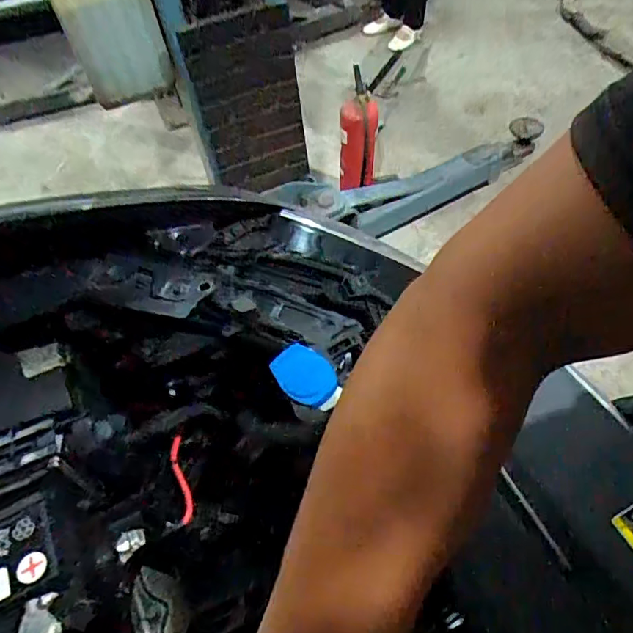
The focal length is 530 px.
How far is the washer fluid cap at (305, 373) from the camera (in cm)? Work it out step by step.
Edges: (283, 350), (333, 406)
True span ≈ 8.5 cm
Span in pixels = sqrt((333 - 283)^2 + (406 - 350)^2) = 75 px
Distance = focal length * true span / span in pixels = 530 * 8.5 / 75 = 60.1 cm
